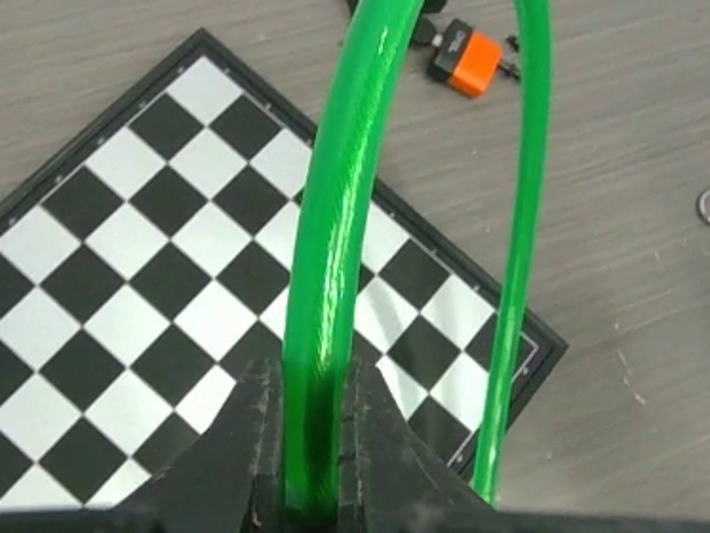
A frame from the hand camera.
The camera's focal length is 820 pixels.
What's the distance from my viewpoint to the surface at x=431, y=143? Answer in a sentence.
In this image, the depth of the surface at x=431, y=143 is roughly 574 millimetres.
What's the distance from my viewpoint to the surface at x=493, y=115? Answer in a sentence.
In this image, the depth of the surface at x=493, y=115 is roughly 592 millimetres.
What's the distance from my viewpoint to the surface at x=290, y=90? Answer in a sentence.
In this image, the depth of the surface at x=290, y=90 is roughly 562 millimetres.
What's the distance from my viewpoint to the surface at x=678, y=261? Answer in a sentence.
In this image, the depth of the surface at x=678, y=261 is roughly 591 millimetres.
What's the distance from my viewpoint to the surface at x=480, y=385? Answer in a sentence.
In this image, the depth of the surface at x=480, y=385 is roughly 510 millimetres.
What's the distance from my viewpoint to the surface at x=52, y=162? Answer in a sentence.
In this image, the depth of the surface at x=52, y=162 is roughly 489 millimetres.
